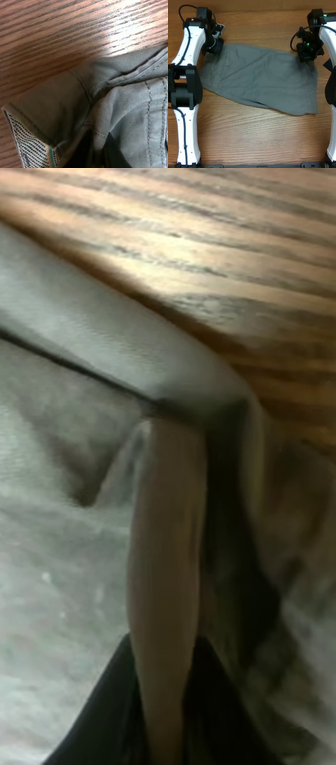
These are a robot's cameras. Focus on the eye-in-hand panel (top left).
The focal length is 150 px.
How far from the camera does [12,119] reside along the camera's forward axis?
0.099 metres

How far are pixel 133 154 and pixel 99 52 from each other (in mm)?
78

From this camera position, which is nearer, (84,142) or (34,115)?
(84,142)

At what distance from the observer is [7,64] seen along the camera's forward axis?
0.322ft

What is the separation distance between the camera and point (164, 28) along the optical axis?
9.1 cm

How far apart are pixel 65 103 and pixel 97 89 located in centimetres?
2.2

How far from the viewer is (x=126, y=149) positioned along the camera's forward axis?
0.108 metres

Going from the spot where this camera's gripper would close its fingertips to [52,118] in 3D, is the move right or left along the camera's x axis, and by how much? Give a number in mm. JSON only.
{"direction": "left", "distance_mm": 28}

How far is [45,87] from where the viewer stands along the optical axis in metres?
0.097

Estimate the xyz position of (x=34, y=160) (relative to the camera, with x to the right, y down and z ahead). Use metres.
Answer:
(-0.033, 0.051, 0.105)

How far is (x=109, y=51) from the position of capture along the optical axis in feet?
0.312

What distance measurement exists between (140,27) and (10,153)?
122mm

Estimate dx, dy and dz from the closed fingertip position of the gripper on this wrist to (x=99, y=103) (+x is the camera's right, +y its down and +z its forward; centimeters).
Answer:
(0.1, -2.1, 0.2)

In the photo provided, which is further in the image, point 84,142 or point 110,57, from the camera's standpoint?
point 110,57

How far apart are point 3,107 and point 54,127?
0.035 meters

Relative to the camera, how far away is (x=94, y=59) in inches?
3.79

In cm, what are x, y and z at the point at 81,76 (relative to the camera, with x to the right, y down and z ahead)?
(-0.1, -0.5, 9.6)

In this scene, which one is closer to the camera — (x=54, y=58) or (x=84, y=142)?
(x=84, y=142)

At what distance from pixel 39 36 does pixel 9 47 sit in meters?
0.019

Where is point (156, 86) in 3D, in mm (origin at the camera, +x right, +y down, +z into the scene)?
(47, 1, 93)

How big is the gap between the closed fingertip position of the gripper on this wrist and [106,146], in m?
0.025

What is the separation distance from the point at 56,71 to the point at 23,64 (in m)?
0.020

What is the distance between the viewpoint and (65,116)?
0.099 metres

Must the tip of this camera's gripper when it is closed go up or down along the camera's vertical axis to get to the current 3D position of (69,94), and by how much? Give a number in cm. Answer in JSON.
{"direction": "up", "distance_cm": 2.8}

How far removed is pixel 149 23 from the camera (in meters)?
0.091
